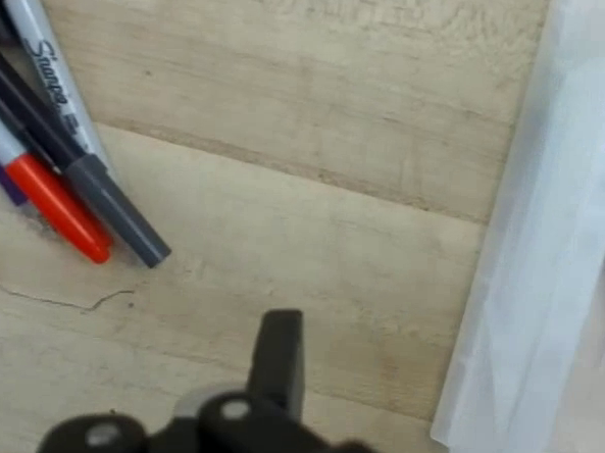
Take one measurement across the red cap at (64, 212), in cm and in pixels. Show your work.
Actual span ≈ 5.0 cm
Opposite edges: (13, 161), (108, 256)
Span in pixels = sqrt((108 - 13)^2 + (256 - 161)^2) = 134 px
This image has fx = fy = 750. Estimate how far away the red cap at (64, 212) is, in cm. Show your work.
Distance from the camera = focal length * actual span / span in pixels = 750 * 5.0 / 134 = 28.0 cm
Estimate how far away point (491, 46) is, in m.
0.290
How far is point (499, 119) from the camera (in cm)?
29.7
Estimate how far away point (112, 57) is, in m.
0.293
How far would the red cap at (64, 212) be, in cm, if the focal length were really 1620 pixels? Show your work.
Distance from the camera = focal length * actual span / span in pixels = 1620 * 5.0 / 134 = 60.4 cm
